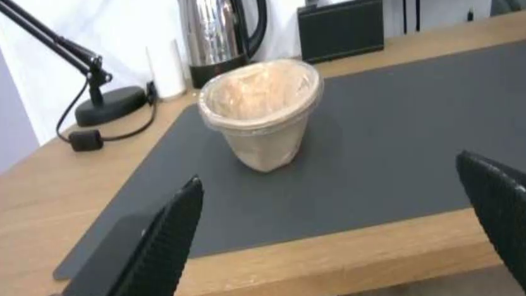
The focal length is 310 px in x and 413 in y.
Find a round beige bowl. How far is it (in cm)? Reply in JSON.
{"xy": [258, 103], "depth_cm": 45.2}
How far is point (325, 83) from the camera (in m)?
0.59
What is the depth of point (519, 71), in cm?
46.6
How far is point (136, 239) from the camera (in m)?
0.08
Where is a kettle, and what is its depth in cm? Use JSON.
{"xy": [220, 46], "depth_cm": 70.1}
